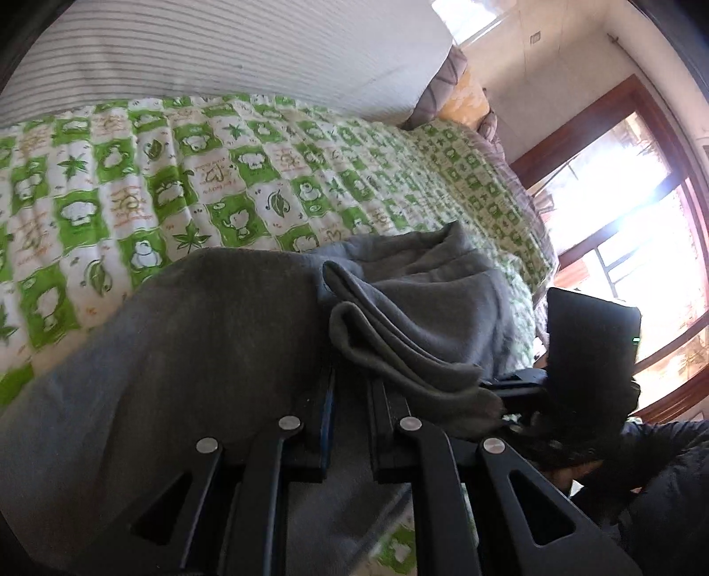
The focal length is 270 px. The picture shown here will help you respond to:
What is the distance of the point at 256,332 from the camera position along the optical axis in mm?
121

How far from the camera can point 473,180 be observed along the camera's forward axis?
62.4cm

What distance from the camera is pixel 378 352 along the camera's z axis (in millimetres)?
115

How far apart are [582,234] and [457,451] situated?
2.184m

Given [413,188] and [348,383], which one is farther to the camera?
[413,188]

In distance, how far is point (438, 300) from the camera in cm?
16.0

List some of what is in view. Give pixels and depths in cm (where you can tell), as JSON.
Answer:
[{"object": "bright window", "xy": [621, 222]}, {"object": "pillows", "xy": [461, 93], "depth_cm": 69.4}, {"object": "soft grey fleece pants", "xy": [186, 355], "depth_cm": 10.8}]

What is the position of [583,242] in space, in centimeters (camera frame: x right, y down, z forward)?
(169.9, -42.3, 143.6)

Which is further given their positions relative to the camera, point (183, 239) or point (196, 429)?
point (183, 239)

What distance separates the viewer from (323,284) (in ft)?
0.463

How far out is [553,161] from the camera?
48.03 inches

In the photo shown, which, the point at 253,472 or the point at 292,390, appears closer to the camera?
the point at 253,472

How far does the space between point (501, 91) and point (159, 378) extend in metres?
1.915

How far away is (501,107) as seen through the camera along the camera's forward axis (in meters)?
1.172

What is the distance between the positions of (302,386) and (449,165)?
0.697 meters

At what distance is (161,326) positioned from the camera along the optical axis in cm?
10.7

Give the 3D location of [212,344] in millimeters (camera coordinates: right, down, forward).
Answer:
(-65, 21, 114)

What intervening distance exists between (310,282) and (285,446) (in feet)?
0.280
